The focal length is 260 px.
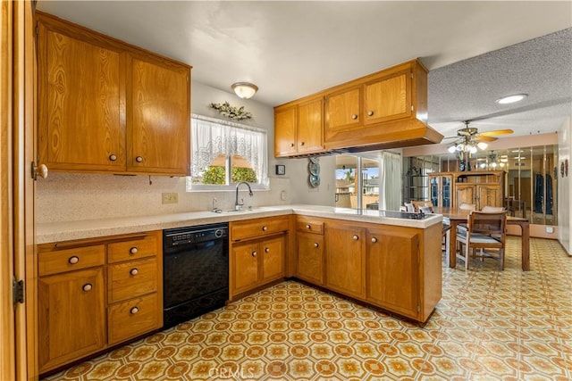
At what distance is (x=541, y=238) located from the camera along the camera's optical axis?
5.91 m

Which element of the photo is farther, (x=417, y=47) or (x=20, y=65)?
(x=417, y=47)

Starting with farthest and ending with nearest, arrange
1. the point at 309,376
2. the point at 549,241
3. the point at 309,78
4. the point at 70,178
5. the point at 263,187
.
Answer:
1. the point at 549,241
2. the point at 263,187
3. the point at 309,78
4. the point at 70,178
5. the point at 309,376

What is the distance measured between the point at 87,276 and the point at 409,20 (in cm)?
281

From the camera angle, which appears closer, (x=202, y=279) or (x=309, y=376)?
(x=309, y=376)

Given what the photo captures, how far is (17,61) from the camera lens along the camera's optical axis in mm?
621

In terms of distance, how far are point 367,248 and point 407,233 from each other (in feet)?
1.33

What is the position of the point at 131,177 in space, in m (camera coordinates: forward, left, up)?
(2.39, 1.41, 0.12)

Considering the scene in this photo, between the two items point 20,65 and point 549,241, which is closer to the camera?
point 20,65

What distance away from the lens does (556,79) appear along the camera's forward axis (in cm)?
289

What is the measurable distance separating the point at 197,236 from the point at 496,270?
404cm

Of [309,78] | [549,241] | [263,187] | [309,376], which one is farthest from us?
[549,241]

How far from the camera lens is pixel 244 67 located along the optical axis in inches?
99.9

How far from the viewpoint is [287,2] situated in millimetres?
1655

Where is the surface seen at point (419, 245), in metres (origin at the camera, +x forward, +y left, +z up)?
(2.17, -1.11, -0.46)

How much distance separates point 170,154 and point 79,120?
67 centimetres

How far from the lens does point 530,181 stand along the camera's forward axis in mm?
6098

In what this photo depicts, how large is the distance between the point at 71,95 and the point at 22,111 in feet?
4.99

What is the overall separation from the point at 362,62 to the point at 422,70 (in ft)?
1.96

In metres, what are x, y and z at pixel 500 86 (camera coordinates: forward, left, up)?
(3.14, -2.58, 1.25)

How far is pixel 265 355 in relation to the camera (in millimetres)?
1858

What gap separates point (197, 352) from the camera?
6.22 ft

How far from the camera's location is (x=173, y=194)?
2.70 metres
